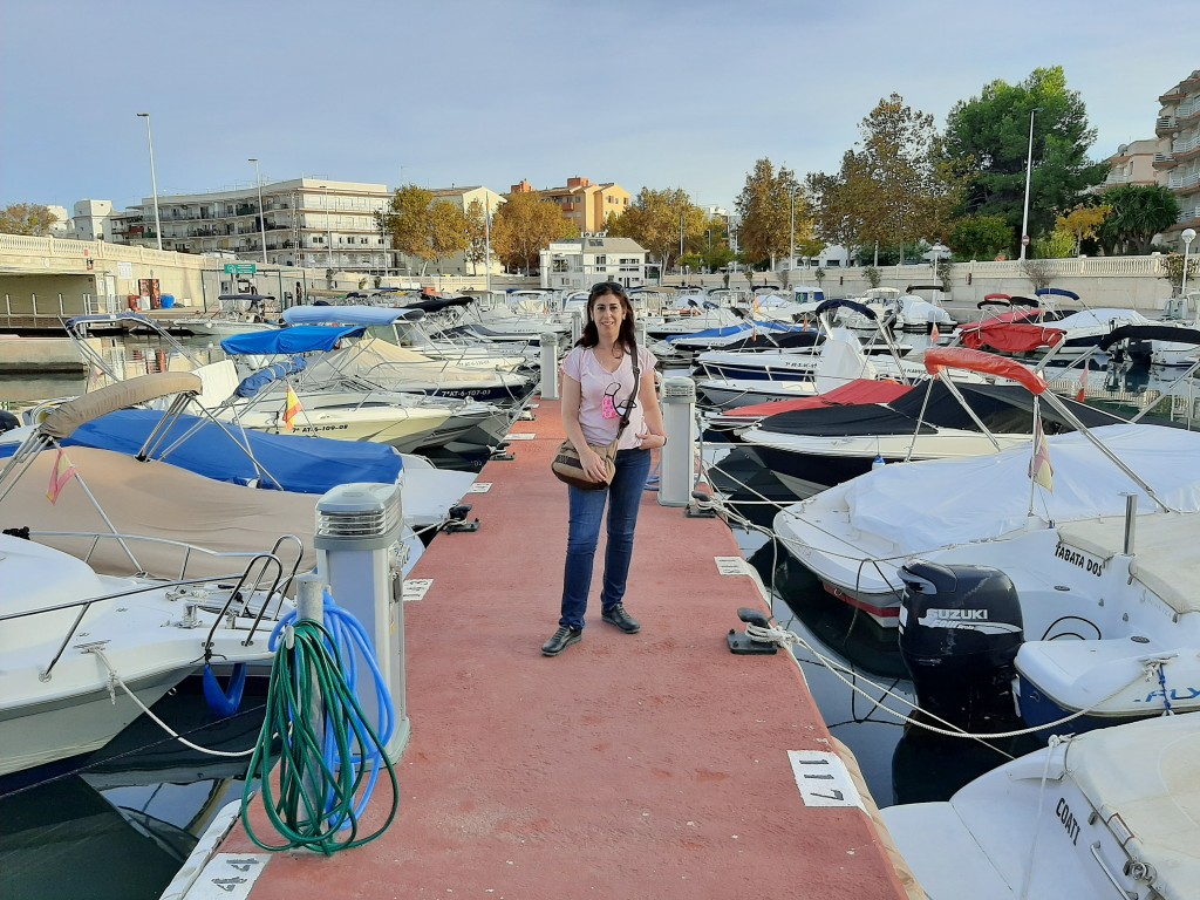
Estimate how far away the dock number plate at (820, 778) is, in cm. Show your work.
Edges: (788, 751), (863, 806)
Actual size ≈ 34.0 cm
Size in the image = √((863 - 788)² + (806 - 751)²) = 93 px
Focal length ≈ 900 px
Depth = focal length · actual size / size in the image = 900 · 34.0 / 93 = 329.0 cm
